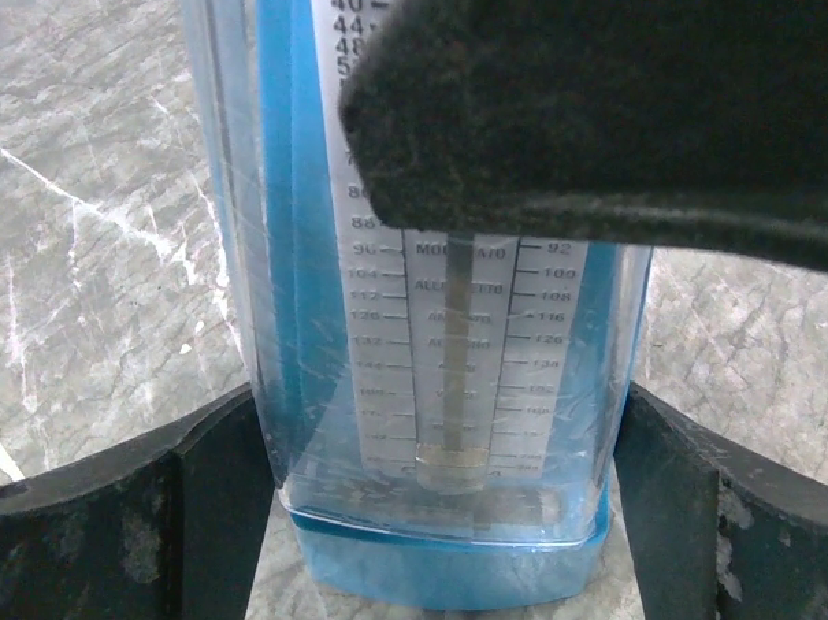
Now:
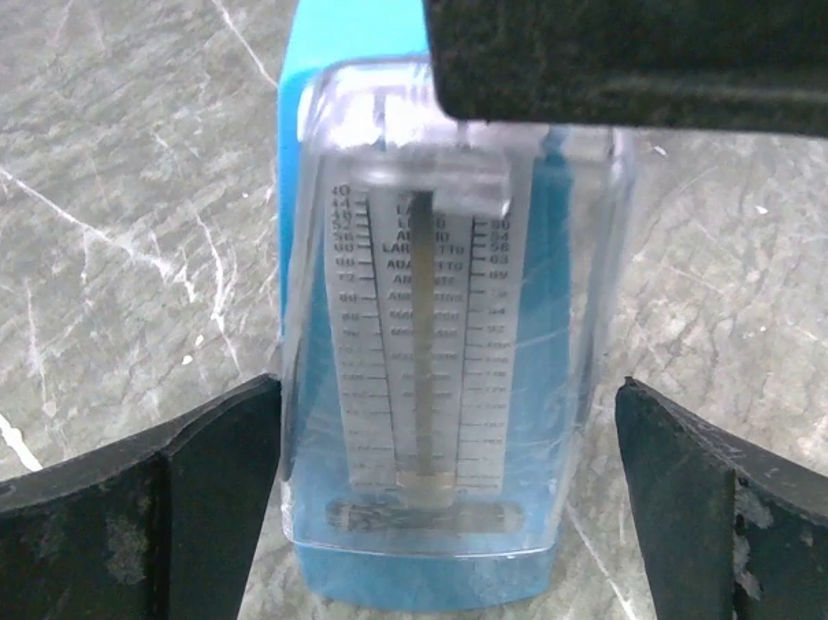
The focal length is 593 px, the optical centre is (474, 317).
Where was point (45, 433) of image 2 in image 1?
[25, 431]
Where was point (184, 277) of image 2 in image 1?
[183, 256]
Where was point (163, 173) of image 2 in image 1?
[162, 141]
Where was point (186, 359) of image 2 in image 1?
[184, 347]
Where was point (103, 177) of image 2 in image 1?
[95, 145]
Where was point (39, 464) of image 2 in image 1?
[16, 466]
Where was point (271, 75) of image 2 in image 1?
hidden
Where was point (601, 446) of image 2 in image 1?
hidden
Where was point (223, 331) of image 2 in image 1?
[226, 317]
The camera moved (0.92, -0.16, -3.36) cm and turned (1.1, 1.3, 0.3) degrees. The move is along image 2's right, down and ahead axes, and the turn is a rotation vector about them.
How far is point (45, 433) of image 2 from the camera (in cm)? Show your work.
Match in image 1: (25, 431)
Lens distortion: small
Without the rotation = (25, 431) rotated by (-1.1, -1.3, -0.3) degrees = (2, 447)
Shift in x = 2 - 45 = -43 px
Pixels from centre = 2 - 474 = -472 px
Depth = (focal length · move right - pixels from centre · move ahead) / shift = (593 · 0.92 - (-472) · (-3.36)) / (-43) = (545.56 - 1585.92) / (-43) = -1040.36 / (-43) = 24.2 cm
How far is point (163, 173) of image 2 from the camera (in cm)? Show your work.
Match in image 1: (162, 141)
Lens distortion: small
Without the rotation = (162, 141) rotated by (-1.1, -1.3, -0.3) degrees = (145, 153)
Shift in y = 153 - 173 = -20 px
Pixels from centre = 153 - 317 = -164 px
Depth = (focal length · move down - pixels from centre · move ahead) / shift = (593 · (-0.16) - (-164) · (-3.36)) / (-20) = (-94.88 - 551.04) / (-20) = -645.92 / (-20) = 32.3 cm
